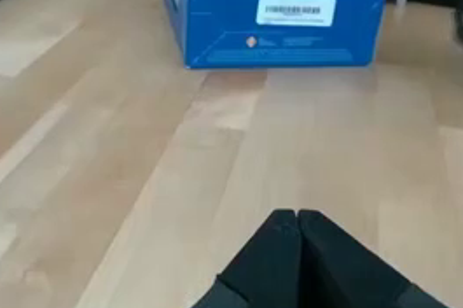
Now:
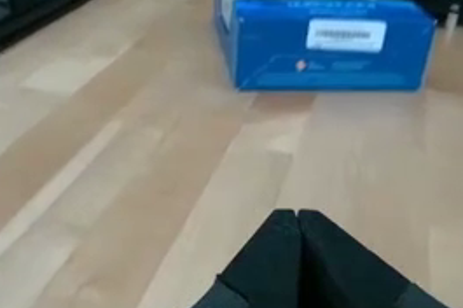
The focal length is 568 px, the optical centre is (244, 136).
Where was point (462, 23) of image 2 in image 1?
out of view
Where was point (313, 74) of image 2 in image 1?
[264, 50]
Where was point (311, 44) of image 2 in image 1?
[261, 20]
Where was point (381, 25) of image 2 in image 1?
[331, 0]
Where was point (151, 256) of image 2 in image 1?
[99, 237]
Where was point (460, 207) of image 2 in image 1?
[409, 178]
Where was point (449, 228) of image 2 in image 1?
[399, 199]
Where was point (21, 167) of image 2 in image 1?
out of view
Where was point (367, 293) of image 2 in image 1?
on the gripper
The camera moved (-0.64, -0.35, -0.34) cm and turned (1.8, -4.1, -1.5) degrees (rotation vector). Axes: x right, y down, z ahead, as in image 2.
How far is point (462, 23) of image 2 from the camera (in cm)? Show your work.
In image 1: out of view, so can't triangulate
Depth ≈ 69.3 cm
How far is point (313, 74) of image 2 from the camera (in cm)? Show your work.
In image 1: (264, 50)
Lens distortion: small
Corrected for the turn = (264, 50) rotated by (-1.8, 4.1, 1.5) degrees = (307, 69)
Disparity in x = 307 - 313 = -6 px, too small to triangulate
Depth ≈ 49.4 cm
